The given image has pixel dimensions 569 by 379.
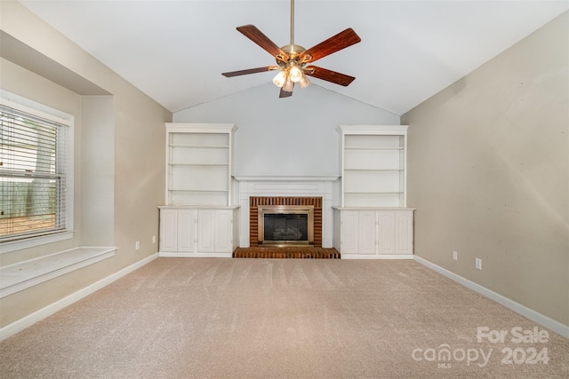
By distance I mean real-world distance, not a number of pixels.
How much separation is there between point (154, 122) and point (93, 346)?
3270 mm

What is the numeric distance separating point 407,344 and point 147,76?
13.4ft

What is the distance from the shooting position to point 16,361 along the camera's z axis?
1.74 meters

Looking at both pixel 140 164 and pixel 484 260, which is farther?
pixel 140 164

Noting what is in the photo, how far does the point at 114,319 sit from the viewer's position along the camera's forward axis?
7.57ft

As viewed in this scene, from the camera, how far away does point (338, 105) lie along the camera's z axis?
4.90 meters

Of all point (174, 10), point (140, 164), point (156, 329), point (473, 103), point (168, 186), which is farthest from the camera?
point (168, 186)

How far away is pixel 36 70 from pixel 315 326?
3.49m

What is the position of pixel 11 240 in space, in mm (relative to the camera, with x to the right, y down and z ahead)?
(-2481, 460, 2406)

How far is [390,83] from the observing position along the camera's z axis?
12.8 feet

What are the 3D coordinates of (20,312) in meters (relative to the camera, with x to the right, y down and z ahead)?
(-2.13, 1.00, 2.14)

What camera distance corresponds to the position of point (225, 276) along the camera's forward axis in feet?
11.4

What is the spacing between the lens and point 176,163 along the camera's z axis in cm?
473

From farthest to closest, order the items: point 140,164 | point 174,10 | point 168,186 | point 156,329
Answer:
point 168,186 > point 140,164 > point 174,10 > point 156,329

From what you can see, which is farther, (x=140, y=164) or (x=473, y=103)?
(x=140, y=164)

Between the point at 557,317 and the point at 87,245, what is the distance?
469 cm

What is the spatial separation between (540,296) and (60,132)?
502cm

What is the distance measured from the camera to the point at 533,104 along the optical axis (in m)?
2.33

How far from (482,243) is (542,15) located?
2.15 m

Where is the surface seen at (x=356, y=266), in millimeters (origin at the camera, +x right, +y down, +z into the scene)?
(1084, 1158, 3969)

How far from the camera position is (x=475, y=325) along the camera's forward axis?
223 cm

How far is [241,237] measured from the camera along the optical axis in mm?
4938

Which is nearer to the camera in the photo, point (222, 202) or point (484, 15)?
point (484, 15)
